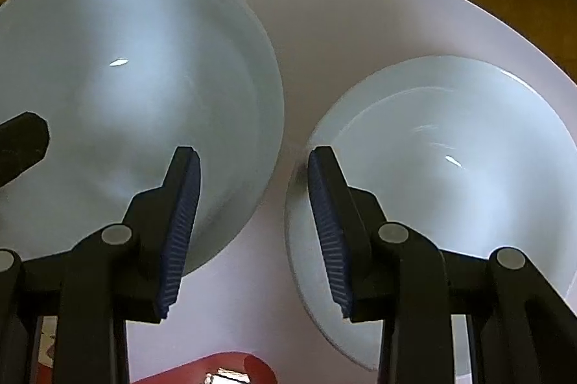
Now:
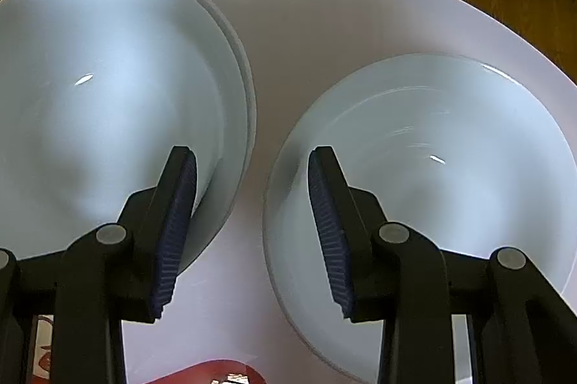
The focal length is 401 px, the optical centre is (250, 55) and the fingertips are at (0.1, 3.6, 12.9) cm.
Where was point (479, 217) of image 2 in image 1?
[490, 218]
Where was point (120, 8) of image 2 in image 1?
out of view
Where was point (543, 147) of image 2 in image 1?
[553, 151]
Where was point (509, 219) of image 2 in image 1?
[519, 221]
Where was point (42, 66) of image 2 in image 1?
[65, 53]
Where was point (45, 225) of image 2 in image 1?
[73, 211]
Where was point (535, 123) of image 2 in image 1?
[546, 127]
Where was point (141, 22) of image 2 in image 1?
[167, 13]
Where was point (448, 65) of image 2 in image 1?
[466, 67]
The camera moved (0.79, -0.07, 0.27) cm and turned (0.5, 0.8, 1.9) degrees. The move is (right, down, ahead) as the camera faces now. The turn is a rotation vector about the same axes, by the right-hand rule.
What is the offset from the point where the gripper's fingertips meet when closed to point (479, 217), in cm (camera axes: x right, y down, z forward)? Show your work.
Match in image 1: (490, 218)
Lens distortion: too large to triangulate
Depth ≈ 13.0 cm
Right of the camera ≈ 9.1 cm
Down from the camera ≈ 6.4 cm
Offset = (right, down, depth) − fingertips = (9.1, 6.4, 13.0) − (0.1, 3.6, 12.9) = (9.0, 2.8, 0.1) cm
Between the fingers? no
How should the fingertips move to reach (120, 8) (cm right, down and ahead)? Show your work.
Match in image 1: out of view, so can't triangulate
Depth ≈ 14.2 cm
Right of the camera ≈ -4.8 cm
Down from the camera ≈ -1.7 cm
Offset = (right, down, depth) − fingertips = (-4.8, -1.7, 14.2) − (0.1, 3.6, 12.9) = (-4.9, -5.3, 1.3) cm
Between the fingers? no
